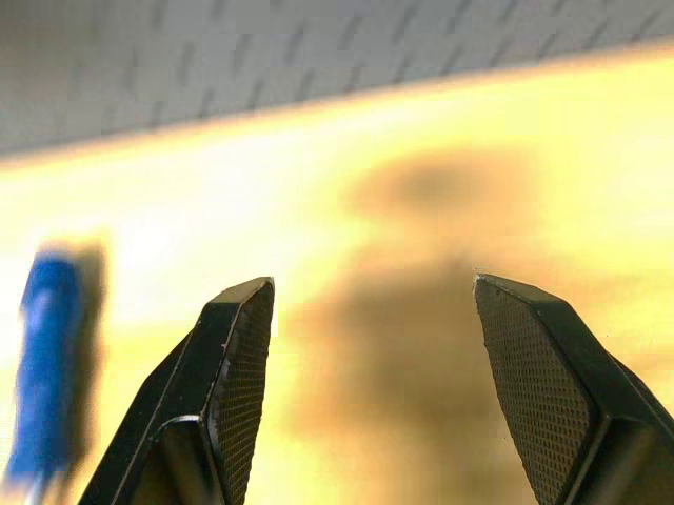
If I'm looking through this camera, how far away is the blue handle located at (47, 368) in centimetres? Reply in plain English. Estimated at 15.0 cm.
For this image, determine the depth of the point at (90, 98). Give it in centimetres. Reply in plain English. The point at (90, 98) sits about 20.5 cm away.
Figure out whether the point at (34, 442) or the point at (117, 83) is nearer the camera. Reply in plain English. The point at (34, 442), it seems.
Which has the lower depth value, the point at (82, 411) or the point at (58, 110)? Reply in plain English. The point at (82, 411), I think.
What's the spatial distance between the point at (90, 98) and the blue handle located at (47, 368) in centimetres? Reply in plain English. Close to 13.4 cm.
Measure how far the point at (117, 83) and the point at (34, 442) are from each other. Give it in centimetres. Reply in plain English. Looks like 16.1 cm.
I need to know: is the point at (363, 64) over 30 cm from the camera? No
